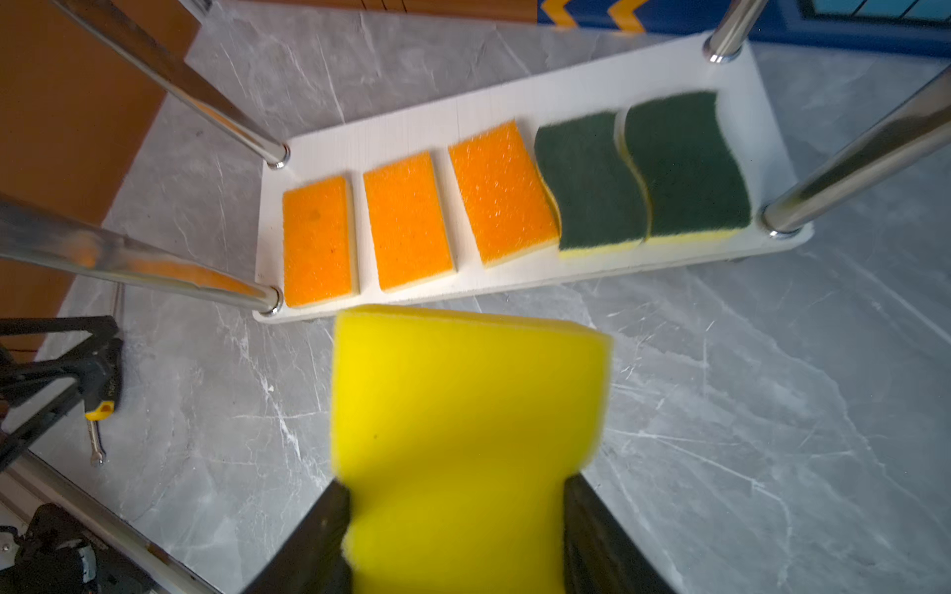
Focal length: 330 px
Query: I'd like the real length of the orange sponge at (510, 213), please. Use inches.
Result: 4.5 in.
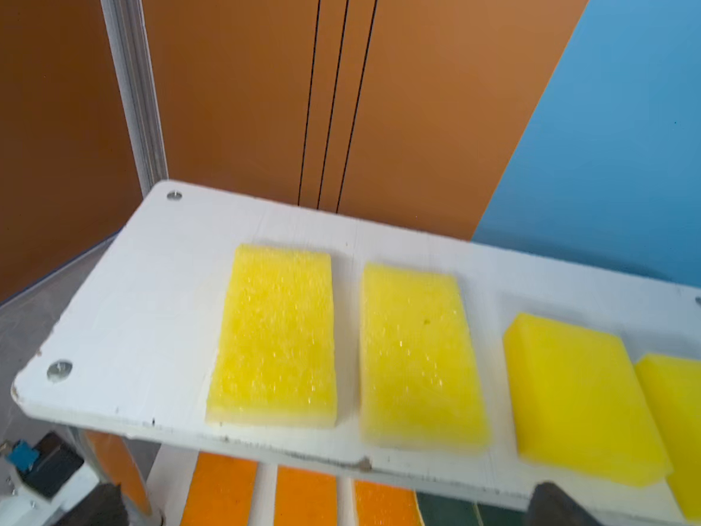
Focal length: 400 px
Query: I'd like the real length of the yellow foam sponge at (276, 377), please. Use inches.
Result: 4.4 in.
